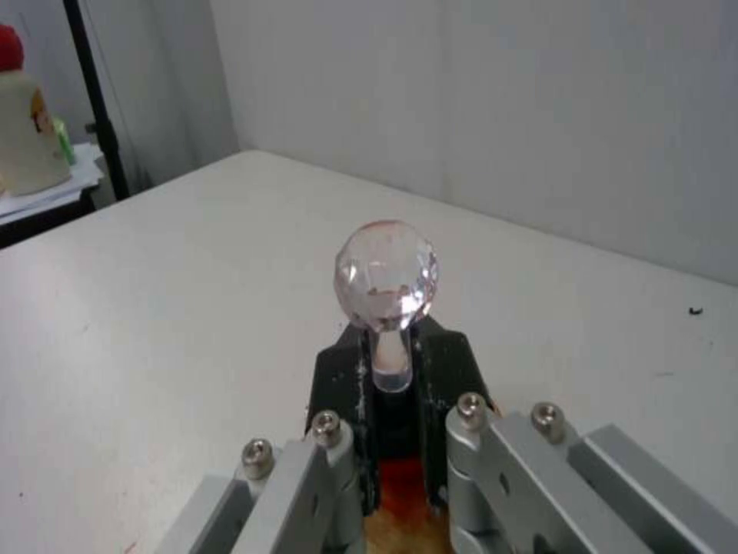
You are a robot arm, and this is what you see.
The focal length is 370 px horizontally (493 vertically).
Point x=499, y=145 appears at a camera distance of 28 centimeters.
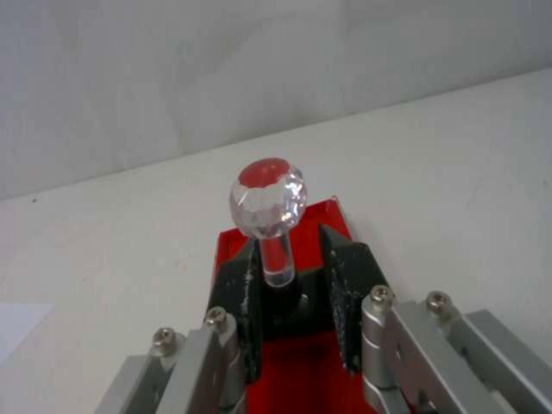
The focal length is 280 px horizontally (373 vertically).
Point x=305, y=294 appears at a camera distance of 13 centimeters.
